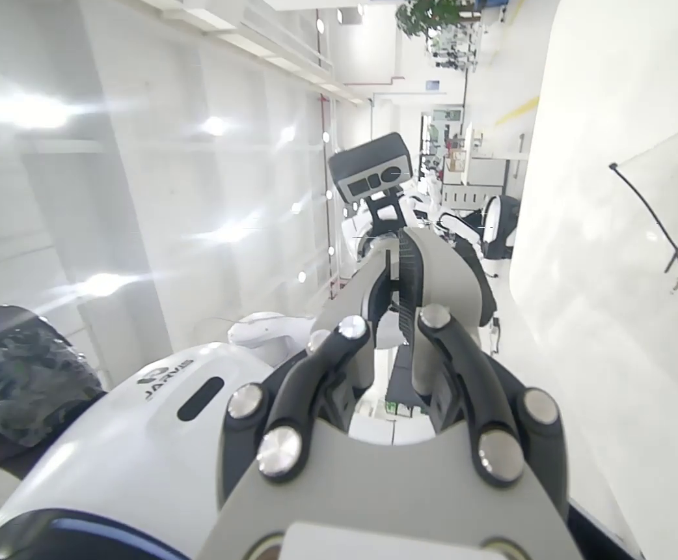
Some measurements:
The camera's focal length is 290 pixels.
Operator: Is the gap between the camera and point (x=173, y=433) smaller than 0.2 meters?
A. Yes
B. No
Robot: B
Operator: i need the depth for point (x=116, y=20)
A. 3.82 meters
B. 5.93 meters
Robot: B
Operator: What distance separates point (x=89, y=234) from the camera?
A. 3.08 meters
B. 2.08 meters
C. 6.76 meters
D. 4.56 meters
Robot: C
Operator: What margin of depth does point (x=319, y=112) have over point (x=207, y=411)?
A. 19.23 meters
B. 9.44 meters
Robot: B
Operator: Which is closer to where the photo was taken from, point (x=328, y=273) or point (x=335, y=38)?
A. point (x=328, y=273)
B. point (x=335, y=38)
Robot: B
Operator: How far is point (x=116, y=20) away from point (x=173, y=433)?
A. 15.01 meters
B. 8.60 meters
Robot: B
Operator: What's the straight distance from point (x=319, y=112) over to point (x=335, y=38)?
A. 2.29 meters
B. 1.18 meters
Robot: A
